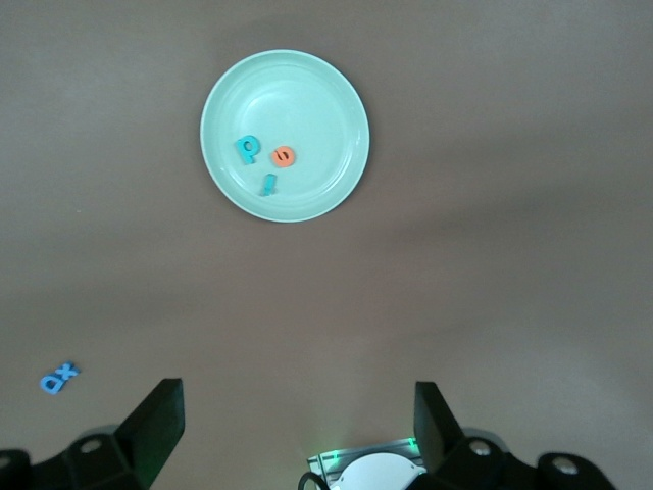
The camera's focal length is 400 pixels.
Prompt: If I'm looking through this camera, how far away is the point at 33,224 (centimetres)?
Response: 51.4 cm

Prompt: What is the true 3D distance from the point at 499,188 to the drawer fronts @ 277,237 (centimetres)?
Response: no drawer fronts visible

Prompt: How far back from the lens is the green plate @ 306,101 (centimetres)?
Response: 47.1 cm

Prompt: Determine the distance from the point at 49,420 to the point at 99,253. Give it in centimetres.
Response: 32.1 cm

